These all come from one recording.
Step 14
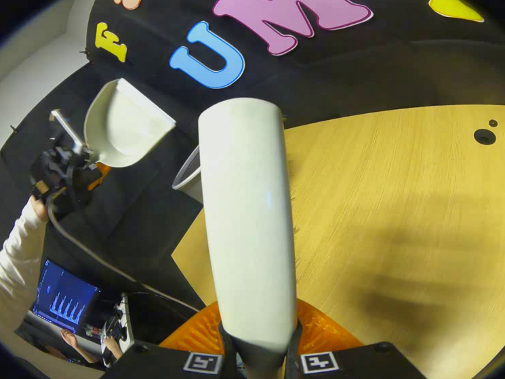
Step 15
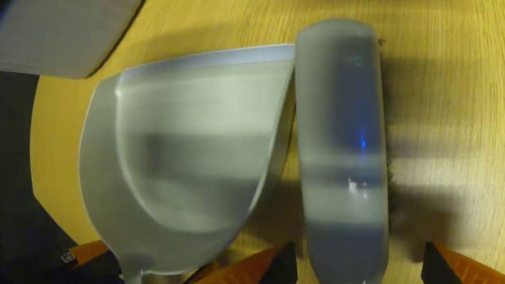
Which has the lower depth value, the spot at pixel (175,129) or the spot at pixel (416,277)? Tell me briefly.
That's the spot at pixel (416,277).
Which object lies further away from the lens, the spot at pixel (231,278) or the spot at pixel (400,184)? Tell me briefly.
Farther: the spot at pixel (400,184)
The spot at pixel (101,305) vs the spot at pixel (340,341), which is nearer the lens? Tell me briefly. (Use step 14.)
It's the spot at pixel (340,341).
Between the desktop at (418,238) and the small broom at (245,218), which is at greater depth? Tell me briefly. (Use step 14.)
The desktop is farther.
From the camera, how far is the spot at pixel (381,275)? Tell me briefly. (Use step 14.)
About 29.2cm from the camera.
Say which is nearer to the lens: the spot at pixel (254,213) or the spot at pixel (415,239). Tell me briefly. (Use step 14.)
The spot at pixel (254,213) sits closer.
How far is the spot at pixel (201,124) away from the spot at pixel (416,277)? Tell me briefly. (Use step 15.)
roughly 19.2cm
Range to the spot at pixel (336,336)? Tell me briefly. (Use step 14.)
It's about 7.4cm away.
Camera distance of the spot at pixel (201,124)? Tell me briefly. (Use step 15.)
Its depth is about 19.3cm.
